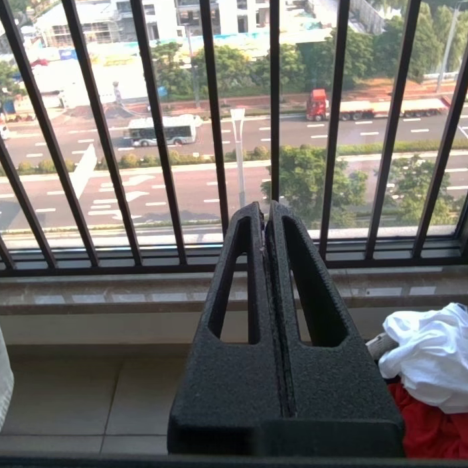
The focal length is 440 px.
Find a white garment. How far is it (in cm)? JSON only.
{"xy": [451, 362], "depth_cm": 80.9}
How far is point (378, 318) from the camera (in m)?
1.181
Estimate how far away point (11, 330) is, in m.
1.303
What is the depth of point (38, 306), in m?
1.209
